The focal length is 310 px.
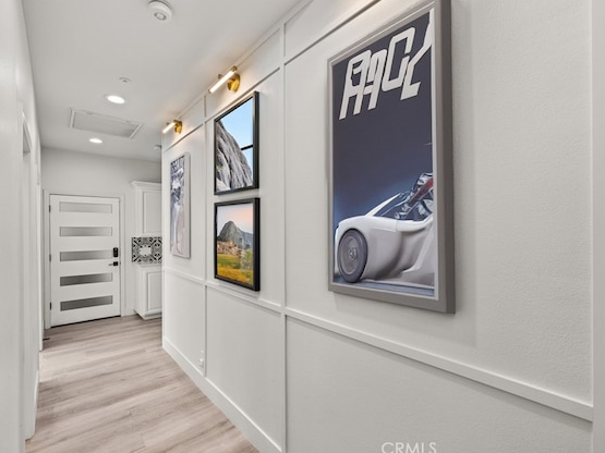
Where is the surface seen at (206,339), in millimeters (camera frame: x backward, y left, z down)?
(-2705, 844, 989)

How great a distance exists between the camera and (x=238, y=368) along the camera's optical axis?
2.25 meters

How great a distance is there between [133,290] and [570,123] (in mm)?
5688

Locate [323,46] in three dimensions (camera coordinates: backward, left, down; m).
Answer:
(-1.58, -0.10, -0.92)

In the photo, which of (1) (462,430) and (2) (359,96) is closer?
(1) (462,430)

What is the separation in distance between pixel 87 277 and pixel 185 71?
393cm

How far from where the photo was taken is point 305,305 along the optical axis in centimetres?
168

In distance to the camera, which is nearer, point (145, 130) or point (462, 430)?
point (462, 430)

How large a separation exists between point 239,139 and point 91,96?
1.66 metres

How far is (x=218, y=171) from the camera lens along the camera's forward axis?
2463 mm

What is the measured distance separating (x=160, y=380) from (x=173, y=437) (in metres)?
0.91

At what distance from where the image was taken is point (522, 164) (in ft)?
3.10

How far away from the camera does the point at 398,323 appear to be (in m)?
1.25

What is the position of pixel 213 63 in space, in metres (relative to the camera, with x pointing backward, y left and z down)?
(-2.31, 0.67, -1.22)

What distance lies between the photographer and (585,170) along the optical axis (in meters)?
0.84

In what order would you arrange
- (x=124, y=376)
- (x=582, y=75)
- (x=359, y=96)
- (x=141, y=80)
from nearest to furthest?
(x=582, y=75)
(x=359, y=96)
(x=141, y=80)
(x=124, y=376)

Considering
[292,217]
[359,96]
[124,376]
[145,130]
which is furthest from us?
[145,130]

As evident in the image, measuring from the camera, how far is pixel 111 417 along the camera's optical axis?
2336 millimetres

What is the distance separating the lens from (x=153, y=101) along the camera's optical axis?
2.92 m

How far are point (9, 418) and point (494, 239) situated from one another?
71.5 inches

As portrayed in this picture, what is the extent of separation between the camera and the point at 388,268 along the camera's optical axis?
4.10ft

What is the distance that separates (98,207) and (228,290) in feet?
12.2

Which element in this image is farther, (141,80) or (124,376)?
(124,376)
